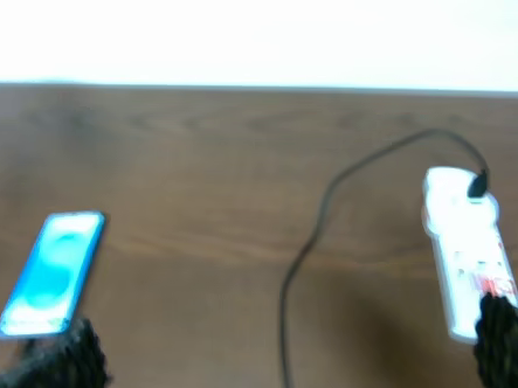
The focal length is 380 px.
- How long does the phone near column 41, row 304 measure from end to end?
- Probably 0.160 m.
